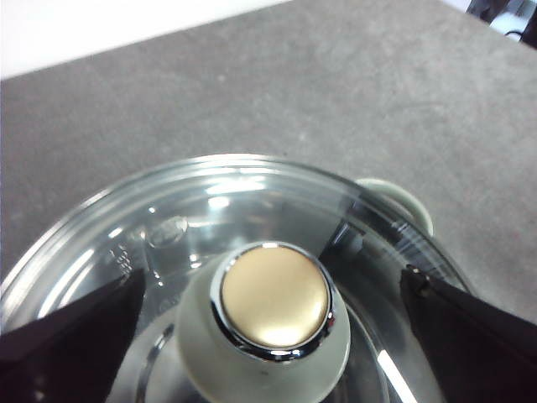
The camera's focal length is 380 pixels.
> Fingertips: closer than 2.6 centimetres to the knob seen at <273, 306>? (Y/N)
Y.
